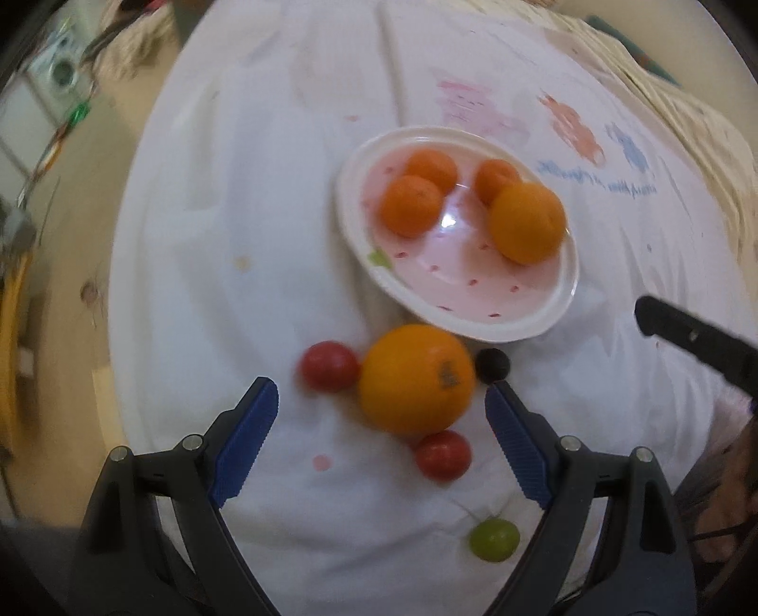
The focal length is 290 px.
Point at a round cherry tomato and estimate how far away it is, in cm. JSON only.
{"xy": [330, 366], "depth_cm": 14.8}
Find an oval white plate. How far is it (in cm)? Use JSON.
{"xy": [474, 313], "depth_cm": 18.9}
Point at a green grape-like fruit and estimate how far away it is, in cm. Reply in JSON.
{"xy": [494, 539], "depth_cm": 11.9}
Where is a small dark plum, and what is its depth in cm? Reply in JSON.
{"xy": [493, 364], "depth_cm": 17.7}
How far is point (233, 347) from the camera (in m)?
0.149
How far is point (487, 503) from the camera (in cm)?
14.4
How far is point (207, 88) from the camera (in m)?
0.193
